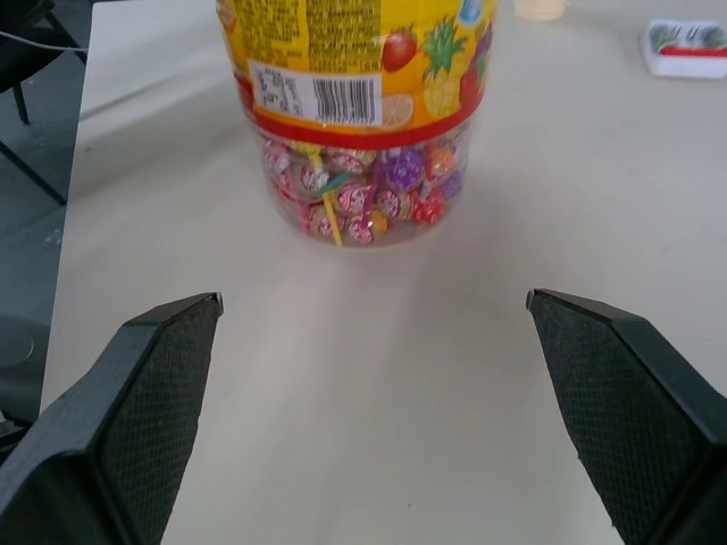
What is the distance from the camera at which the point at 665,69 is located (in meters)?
0.368

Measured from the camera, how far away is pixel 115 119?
0.356 meters

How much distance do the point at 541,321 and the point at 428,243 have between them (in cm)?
17.5

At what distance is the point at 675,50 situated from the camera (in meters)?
0.363

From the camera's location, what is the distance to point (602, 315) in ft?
0.253

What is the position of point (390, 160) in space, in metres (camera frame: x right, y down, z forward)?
(0.016, -0.054, 0.221)

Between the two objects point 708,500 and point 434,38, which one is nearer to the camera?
point 708,500

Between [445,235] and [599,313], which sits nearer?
[599,313]

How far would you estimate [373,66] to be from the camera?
7.11 inches

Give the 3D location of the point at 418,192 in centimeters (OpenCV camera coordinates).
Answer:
(3.3, -4.3, 24.4)

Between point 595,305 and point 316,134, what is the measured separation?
6.17 inches

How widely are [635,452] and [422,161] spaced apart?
183 millimetres

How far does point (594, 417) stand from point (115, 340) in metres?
0.081

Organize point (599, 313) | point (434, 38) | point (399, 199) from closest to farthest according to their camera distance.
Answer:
point (599, 313) → point (434, 38) → point (399, 199)

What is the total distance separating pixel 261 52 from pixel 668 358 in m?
0.184

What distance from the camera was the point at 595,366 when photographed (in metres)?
0.076

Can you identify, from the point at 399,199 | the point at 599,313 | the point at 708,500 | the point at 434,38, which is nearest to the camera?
the point at 708,500

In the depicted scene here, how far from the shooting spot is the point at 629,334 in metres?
0.071

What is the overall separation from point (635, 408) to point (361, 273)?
20.1 centimetres

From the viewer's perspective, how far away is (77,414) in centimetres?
5.8

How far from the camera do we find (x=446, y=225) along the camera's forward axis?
0.280 meters

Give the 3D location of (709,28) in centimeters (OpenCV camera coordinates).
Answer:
(30.2, -20.8, 38.3)
